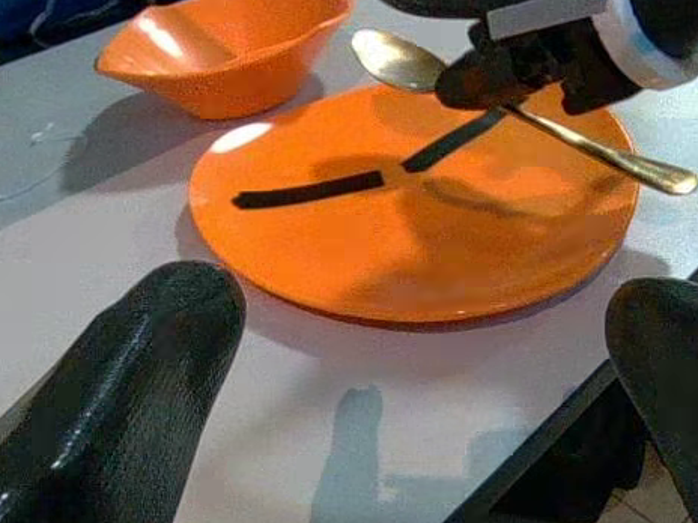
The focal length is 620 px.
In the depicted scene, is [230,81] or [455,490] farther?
[230,81]

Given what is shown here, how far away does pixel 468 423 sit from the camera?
20.6cm

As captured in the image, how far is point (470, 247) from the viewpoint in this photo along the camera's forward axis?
10.58 inches

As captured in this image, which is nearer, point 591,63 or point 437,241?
point 591,63

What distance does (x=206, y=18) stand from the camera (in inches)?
19.35

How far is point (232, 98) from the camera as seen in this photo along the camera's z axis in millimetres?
398

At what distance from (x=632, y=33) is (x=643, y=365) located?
13.5 cm

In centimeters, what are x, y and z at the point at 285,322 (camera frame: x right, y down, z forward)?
(-2.6, 2.5, 25.9)

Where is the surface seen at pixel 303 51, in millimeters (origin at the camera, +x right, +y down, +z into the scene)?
(-28, -130, 379)

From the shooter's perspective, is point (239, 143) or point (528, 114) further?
point (239, 143)

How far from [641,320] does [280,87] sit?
0.351 meters

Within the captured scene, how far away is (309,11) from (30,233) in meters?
0.260

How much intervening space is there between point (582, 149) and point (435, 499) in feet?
0.574

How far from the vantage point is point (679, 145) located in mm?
308

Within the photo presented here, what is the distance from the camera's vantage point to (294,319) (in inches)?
10.17

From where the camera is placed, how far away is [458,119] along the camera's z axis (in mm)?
358

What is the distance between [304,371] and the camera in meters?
0.236

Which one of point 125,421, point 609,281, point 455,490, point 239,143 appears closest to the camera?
point 125,421

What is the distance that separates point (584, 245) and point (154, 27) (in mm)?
375

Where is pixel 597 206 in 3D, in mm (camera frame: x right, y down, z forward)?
(111, -24, 270)

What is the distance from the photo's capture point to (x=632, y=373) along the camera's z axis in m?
0.095

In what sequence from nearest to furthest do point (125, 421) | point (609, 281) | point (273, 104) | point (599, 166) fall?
1. point (125, 421)
2. point (609, 281)
3. point (599, 166)
4. point (273, 104)

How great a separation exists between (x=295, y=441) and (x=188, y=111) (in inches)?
11.29
